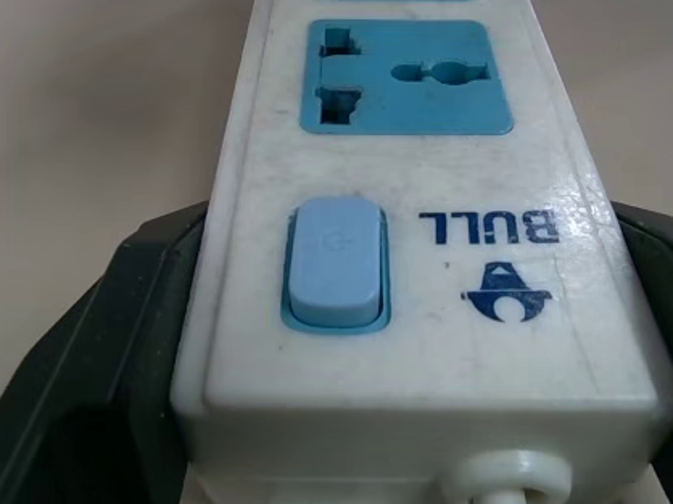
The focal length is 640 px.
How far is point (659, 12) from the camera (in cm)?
18.5
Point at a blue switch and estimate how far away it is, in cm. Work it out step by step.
Location: (335, 285)
Edge pixels: (287, 264), (385, 264)
Size in the image = 385 - 287 = 98 px
Physical size ≈ 1.1 cm
Distance = focal length × physical size / size in the image = 640 × 1.1 / 98 = 7.2 cm
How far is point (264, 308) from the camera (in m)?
0.074
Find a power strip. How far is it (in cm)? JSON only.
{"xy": [422, 334], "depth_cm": 7.2}
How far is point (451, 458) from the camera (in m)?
0.073
